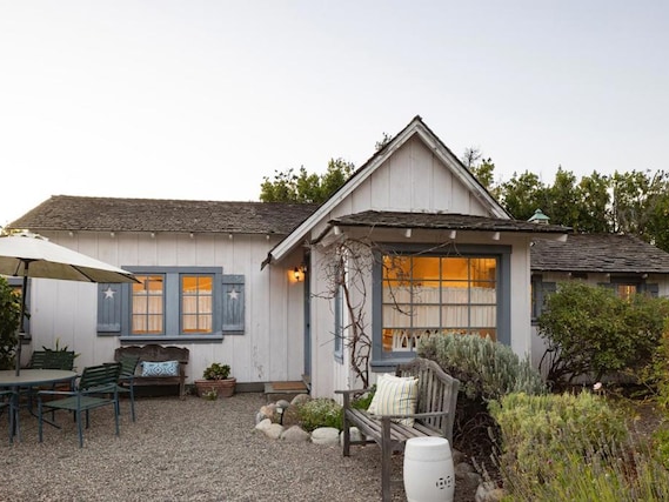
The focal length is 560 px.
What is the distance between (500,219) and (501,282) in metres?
1.31

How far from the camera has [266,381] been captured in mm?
11949

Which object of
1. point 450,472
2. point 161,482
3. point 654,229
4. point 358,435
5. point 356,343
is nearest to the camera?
point 450,472

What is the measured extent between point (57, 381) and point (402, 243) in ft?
17.6

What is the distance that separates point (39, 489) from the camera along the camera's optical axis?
560 centimetres

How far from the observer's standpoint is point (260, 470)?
624 cm

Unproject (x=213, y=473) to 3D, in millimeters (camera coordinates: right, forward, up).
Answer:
(-1314, 6153, -2413)

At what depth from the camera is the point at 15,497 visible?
5.36 metres

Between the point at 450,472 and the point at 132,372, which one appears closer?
the point at 450,472

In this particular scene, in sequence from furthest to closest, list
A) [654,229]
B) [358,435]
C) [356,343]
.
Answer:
[654,229] > [356,343] > [358,435]

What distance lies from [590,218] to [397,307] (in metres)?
22.2

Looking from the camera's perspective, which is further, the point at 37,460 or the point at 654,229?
the point at 654,229

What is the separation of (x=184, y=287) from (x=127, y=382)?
2.16 m

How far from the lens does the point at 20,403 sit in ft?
32.6

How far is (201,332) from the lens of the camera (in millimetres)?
11856

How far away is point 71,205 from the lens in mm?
12496

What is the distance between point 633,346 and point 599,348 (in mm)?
641

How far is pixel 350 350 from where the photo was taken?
8.66 meters

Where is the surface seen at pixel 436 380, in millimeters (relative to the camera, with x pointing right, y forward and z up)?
(1066, 5861, -1347)

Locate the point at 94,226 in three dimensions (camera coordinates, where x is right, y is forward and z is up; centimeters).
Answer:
(-477, 1131, 49)

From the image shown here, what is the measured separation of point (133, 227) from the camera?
11.4m

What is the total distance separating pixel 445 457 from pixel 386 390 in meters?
1.58

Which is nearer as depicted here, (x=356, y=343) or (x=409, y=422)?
(x=409, y=422)
